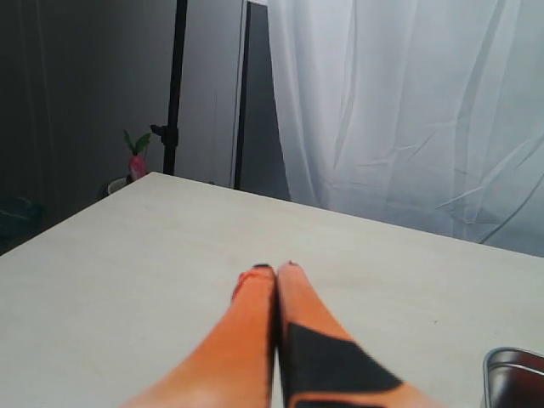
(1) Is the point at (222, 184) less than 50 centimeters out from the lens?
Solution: No.
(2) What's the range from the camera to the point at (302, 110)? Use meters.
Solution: Looks like 0.801 meters.
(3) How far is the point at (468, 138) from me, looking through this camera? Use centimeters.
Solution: Maybe 70.5 centimeters.
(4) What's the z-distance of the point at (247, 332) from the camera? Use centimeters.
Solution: Maybe 8.1 centimeters.
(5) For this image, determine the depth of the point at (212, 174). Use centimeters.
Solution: It's roughly 118.1 centimeters from the lens.
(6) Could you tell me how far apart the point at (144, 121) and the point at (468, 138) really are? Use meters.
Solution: approx 0.846 meters
